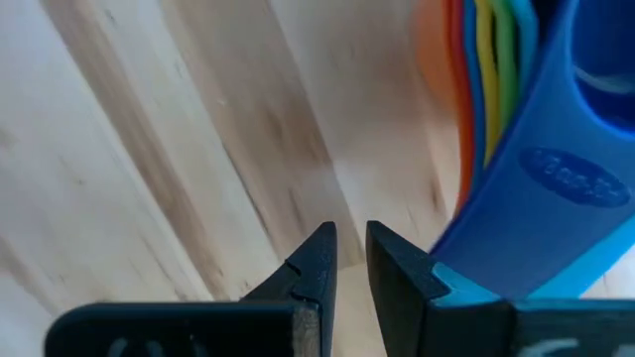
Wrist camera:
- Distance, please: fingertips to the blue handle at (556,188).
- 2.3in.
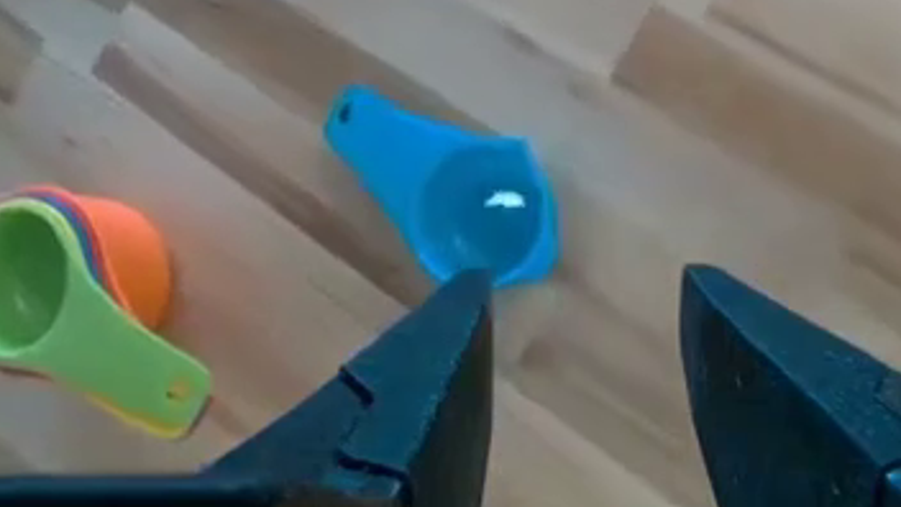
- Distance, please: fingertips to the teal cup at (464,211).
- 9.6in.
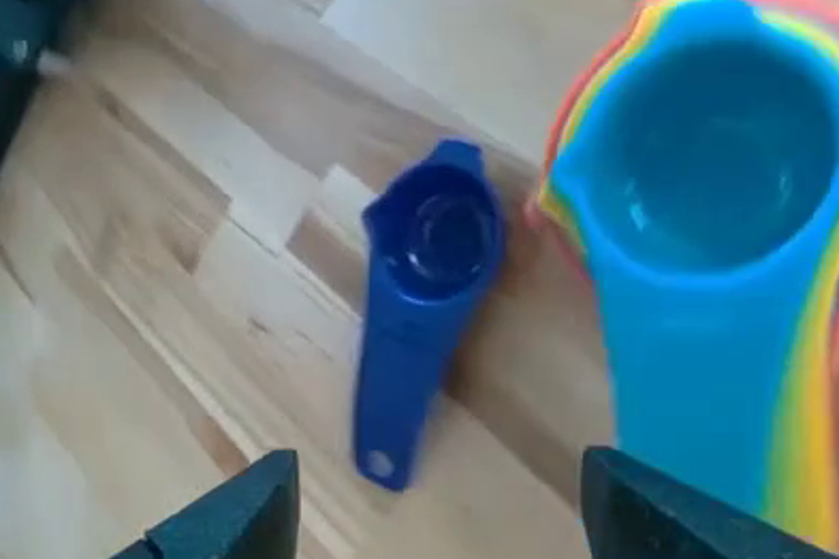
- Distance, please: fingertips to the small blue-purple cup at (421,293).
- 6.1in.
